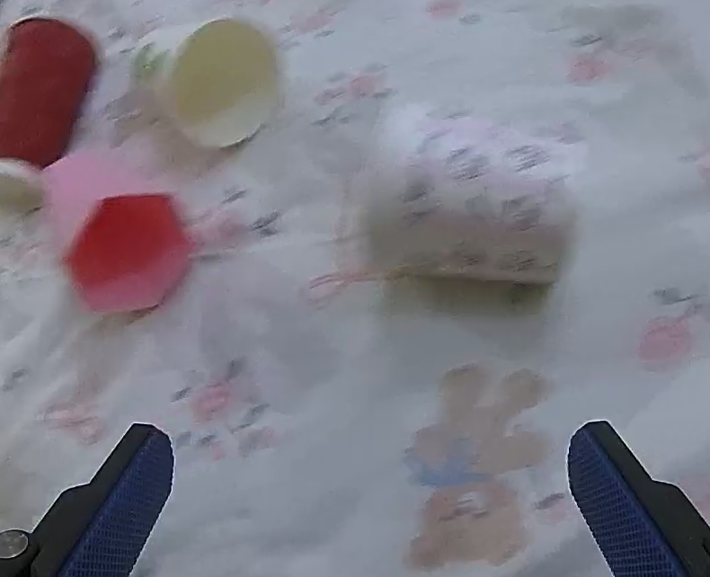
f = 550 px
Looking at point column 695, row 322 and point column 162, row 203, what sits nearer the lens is point column 695, row 322.
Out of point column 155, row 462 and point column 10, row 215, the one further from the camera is point column 10, row 215.
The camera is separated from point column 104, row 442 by 10 inches.
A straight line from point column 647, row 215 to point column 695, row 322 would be 2 inches long.
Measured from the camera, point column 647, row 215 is 8 inches away.
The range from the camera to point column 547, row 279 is 7 inches.
